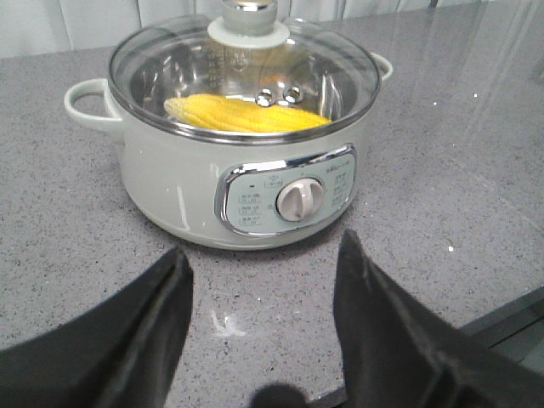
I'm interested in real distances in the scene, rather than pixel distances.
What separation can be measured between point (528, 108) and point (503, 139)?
0.113m

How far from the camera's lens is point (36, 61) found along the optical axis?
0.643 m

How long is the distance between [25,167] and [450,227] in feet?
1.496

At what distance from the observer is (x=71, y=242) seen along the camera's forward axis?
0.382 meters

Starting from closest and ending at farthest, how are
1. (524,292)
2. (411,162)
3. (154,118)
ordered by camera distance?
(154,118) → (524,292) → (411,162)

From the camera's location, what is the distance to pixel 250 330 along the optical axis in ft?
1.071

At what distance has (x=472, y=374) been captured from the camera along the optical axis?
0.214 ft

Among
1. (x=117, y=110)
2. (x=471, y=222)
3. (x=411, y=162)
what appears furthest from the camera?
(x=411, y=162)

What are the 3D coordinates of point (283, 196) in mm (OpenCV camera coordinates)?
(8, 9, 311)

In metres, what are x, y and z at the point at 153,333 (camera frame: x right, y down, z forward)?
(-0.024, 0.030, 0.086)

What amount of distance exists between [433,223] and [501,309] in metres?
0.102

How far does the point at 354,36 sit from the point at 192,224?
596 mm

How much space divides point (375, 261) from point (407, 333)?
0.317 m

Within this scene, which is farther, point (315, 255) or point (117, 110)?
point (315, 255)

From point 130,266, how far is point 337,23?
26.53 inches

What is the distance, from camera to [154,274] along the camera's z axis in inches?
3.87

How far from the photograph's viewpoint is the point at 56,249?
1.231 ft

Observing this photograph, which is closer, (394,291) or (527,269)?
(394,291)

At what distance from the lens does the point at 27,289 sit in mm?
342

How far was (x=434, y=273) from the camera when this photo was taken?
1.245ft

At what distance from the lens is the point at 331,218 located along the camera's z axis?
371mm

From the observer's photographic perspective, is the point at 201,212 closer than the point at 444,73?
Yes

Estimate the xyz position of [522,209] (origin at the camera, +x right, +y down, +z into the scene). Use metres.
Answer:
(0.268, 0.026, 0.452)
